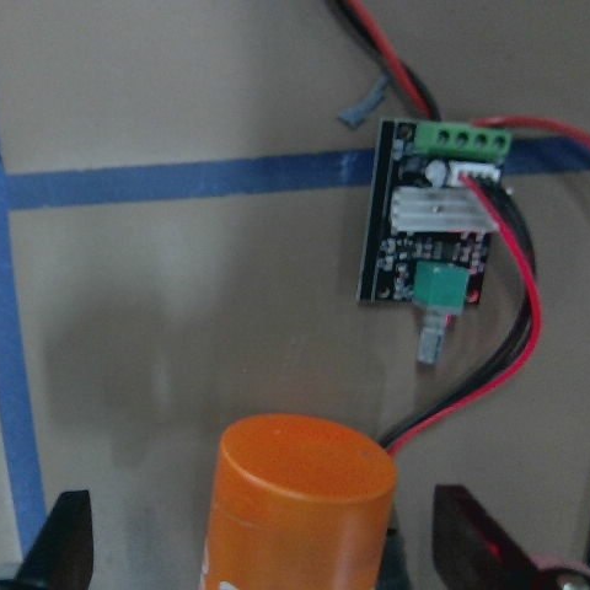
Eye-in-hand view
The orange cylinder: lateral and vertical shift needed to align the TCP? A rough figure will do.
Move the gripper 9mm right and 16mm up.
